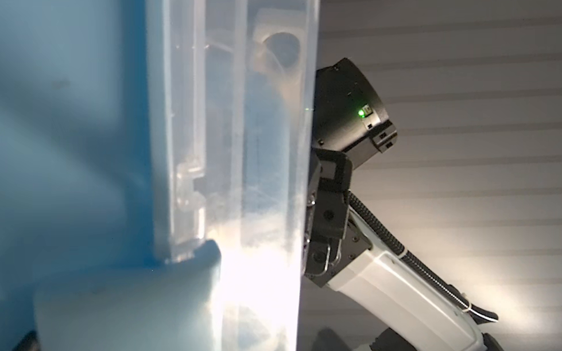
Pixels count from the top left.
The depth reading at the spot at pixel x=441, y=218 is 83.4cm.
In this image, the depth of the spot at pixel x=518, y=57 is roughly 77.9cm.
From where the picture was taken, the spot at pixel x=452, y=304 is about 42.9cm away.
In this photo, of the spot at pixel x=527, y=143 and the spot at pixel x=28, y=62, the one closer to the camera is the spot at pixel x=28, y=62.
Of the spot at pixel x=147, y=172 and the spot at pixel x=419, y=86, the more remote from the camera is the spot at pixel x=419, y=86.
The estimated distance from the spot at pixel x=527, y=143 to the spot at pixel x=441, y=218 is 19.0cm.
